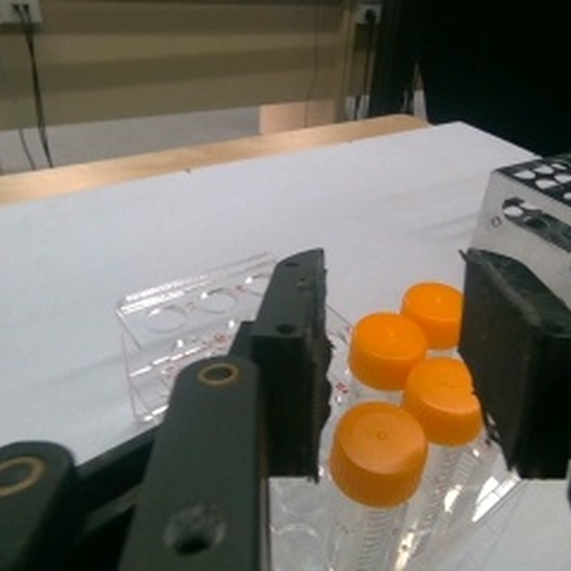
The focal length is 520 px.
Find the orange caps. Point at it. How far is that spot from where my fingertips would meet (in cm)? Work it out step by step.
Where the fingertips would meet: at (387, 294), depth: about 11.2 cm
Orange caps: at (386, 343), depth: about 13.8 cm
Forward = object depth - fingertip depth = 13.8 - 11.2 = 2.6 cm
Right of the fingertips: about 0.2 cm
Down from the fingertips: about 1.3 cm
Total distance = sqrt(forward^2 + right^2 + down^2) = sqrt(2.6^2 + 0.2^2 + 1.3^2) = 2.9 cm
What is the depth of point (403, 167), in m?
0.56
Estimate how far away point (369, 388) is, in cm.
13.9
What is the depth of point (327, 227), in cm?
43.4
